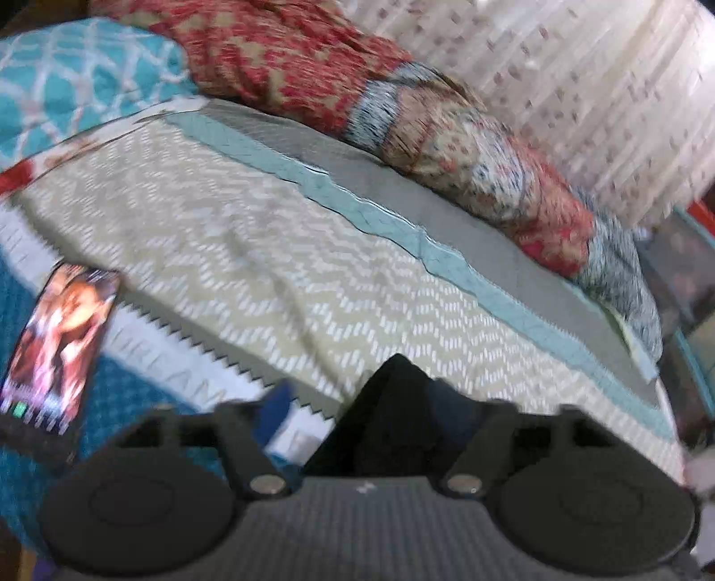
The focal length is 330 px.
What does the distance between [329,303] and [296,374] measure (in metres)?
0.084

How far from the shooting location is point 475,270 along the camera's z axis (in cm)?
50.8

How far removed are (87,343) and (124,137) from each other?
1.055ft

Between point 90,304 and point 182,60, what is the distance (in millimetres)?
529

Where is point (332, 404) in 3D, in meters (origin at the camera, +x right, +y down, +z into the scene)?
(-0.025, 0.069, 0.230)

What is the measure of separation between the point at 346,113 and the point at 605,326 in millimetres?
792

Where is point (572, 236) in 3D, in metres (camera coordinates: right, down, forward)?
(0.483, -0.167, 0.663)

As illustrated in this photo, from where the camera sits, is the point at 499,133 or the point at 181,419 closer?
the point at 181,419

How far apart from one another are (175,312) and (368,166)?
17.81 inches

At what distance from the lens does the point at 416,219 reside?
514 millimetres

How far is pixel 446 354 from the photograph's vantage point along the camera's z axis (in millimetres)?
340

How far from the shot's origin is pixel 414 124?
56.5 centimetres

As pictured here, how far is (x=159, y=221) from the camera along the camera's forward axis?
258mm

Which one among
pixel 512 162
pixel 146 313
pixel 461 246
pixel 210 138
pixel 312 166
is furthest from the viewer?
pixel 512 162

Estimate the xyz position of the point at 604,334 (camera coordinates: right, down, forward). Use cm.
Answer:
(58.9, 6.5, 67.1)

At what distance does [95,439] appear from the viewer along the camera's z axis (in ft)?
0.436

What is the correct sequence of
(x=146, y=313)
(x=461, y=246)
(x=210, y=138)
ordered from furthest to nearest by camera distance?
(x=461, y=246) → (x=210, y=138) → (x=146, y=313)

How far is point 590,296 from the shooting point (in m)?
0.759

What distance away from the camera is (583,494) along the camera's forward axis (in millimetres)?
49

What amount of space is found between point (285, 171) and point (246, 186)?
0.275 ft

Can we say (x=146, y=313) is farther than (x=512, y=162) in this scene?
No

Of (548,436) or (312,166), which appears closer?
(548,436)

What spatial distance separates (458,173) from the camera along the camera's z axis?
0.588 m
